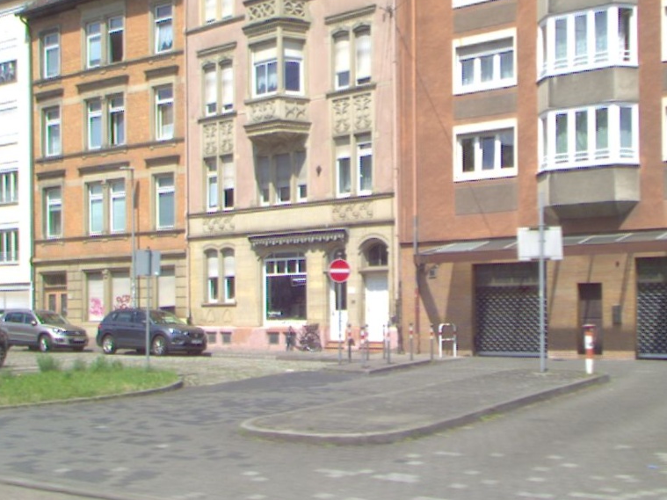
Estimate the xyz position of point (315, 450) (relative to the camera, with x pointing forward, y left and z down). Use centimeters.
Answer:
(1012, 21, 229)

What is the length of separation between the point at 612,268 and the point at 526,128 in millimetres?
4864

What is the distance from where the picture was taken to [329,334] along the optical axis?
30.7 meters

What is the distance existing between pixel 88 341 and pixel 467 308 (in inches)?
623

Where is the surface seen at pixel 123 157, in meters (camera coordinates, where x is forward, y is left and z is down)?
(37.18, 8.91, -3.75)

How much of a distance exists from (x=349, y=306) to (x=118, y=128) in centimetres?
1463

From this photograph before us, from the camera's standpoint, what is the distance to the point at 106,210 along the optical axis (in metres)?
37.6

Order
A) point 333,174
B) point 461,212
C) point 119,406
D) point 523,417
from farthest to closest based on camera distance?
point 333,174
point 461,212
point 119,406
point 523,417

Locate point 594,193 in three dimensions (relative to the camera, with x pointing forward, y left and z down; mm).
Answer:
(24619, -7433, -1531)

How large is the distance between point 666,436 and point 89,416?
8.50 metres

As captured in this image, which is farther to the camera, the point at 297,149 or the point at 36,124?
the point at 36,124

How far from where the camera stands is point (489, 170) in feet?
101

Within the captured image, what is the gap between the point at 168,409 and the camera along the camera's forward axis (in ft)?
47.1

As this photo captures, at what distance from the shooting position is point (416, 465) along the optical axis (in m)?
9.10

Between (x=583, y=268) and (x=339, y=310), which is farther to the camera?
(x=339, y=310)

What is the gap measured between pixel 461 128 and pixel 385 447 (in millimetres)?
18857

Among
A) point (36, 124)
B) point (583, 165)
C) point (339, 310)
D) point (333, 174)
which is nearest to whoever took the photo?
point (583, 165)

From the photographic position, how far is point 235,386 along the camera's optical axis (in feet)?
63.4

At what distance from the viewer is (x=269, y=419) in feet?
39.1

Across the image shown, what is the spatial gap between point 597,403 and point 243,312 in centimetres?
2015

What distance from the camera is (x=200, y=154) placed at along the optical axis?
3490cm

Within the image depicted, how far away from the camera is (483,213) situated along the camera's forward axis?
2713cm
